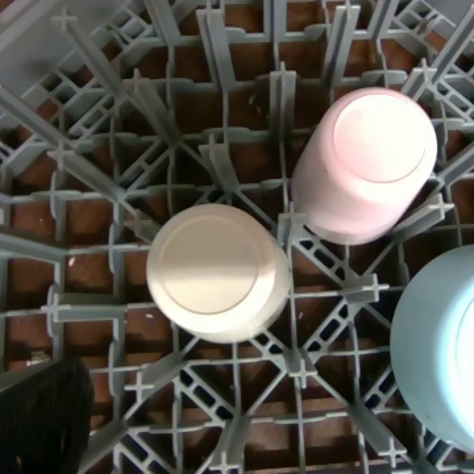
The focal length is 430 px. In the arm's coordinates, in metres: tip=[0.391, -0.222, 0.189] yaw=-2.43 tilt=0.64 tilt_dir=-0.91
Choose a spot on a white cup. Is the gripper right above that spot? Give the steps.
White cup: pixel (217, 274)
Going straight down, the gripper lands at: (285, 350)
Gap right in the picture ≈ -0.031 m
Gap up in the picture ≈ 0.036 m
Picture right, in the arm's axes = (cos(yaw), sin(yaw)) = (cos(-2.43), sin(-2.43)) = (-0.757, -0.653)
Picture up, in the arm's axes = (-sin(yaw), cos(yaw)) = (0.653, -0.757)
Move = gap right × picture right + gap up × picture up = -0.031 × (-0.757, -0.653) + 0.036 × (0.653, -0.757) = (0.047, -0.007) m
Target = tip + move = (0.391, -0.222) + (0.047, -0.007) = (0.438, -0.229) m
Length of the move = √(0.047² + (-0.007)²) = 0.048 m
Lined up (within 0.02 m)? 0.048 ≥ 0.02, so no
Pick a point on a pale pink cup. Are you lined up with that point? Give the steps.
Pale pink cup: pixel (368, 159)
Going straight down, the gripper lands at: (285, 350)
Gap right in the picture ≈ 0.037 m
Gap up in the picture ≈ 0.091 m
Picture right, in the arm's axes = (cos(yaw), sin(yaw)) = (cos(-2.43), sin(-2.43)) = (-0.757, -0.653)
Picture up, in the arm's axes = (-sin(yaw), cos(yaw)) = (0.653, -0.757)
Move = gap right × picture right + gap up × picture up = 0.037 × (-0.757, -0.653) + 0.091 × (0.653, -0.757) = (0.031, -0.093) m
Target = tip + move = (0.391, -0.222) + (0.031, -0.093) = (0.422, -0.315) m
Length of the move = √(0.031² + (-0.093)²) = 0.098 m
Lined up (within 0.02 m)? 0.098 ≥ 0.02, so no
